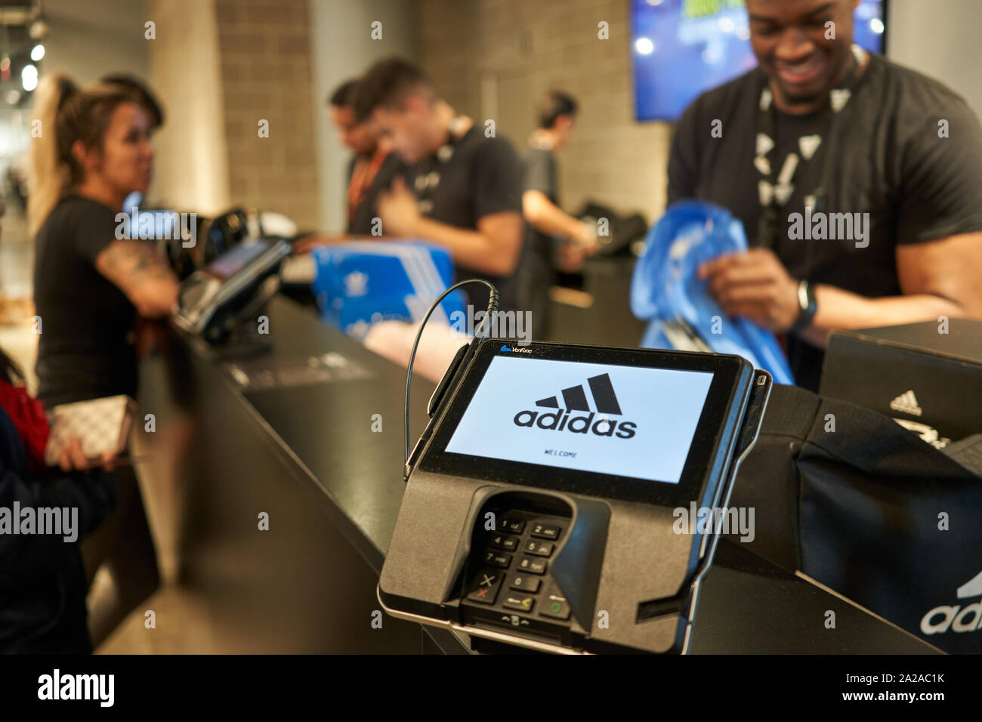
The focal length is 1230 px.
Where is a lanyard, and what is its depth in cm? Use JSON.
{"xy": [792, 161], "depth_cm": 146.6}
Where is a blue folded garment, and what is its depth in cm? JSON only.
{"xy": [690, 293], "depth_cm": 131.4}
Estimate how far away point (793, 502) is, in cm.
93.9
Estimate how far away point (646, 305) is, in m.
1.385
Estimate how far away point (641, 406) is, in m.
0.833
